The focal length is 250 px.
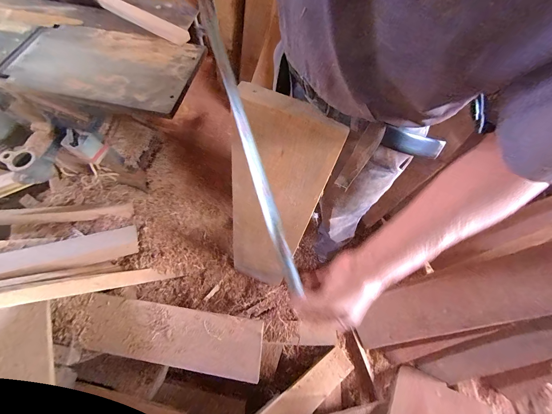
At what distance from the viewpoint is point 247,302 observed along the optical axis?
1095 mm

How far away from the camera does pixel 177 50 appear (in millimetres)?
699

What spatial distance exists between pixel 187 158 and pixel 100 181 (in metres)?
0.372

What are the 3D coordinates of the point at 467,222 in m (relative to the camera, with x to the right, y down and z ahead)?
(0.230, 0.019, 0.301)

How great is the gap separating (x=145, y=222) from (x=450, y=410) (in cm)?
134.1

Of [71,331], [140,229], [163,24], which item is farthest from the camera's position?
[140,229]

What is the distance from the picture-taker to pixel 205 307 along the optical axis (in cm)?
106.4

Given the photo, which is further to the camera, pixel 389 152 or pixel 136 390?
pixel 136 390

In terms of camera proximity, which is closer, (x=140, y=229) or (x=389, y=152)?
(x=389, y=152)

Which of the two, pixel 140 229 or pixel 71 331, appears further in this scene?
pixel 140 229

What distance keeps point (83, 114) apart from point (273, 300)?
93.1 centimetres

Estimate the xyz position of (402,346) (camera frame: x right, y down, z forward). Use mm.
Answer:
(491, 545, 979)

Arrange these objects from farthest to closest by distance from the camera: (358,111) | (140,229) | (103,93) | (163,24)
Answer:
(140,229)
(163,24)
(103,93)
(358,111)

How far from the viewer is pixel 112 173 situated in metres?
1.001

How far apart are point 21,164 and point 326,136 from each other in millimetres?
918

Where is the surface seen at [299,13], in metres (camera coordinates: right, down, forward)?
(0.027, -0.221, 0.287)

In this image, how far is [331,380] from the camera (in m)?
0.895

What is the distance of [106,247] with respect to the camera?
3.263 feet

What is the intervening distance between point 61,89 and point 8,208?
2.966 ft

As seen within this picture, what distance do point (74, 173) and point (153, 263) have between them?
0.514 m

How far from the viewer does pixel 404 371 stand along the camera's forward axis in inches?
39.23

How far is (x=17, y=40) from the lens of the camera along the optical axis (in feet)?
2.378

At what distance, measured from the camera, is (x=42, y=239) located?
1.002 m
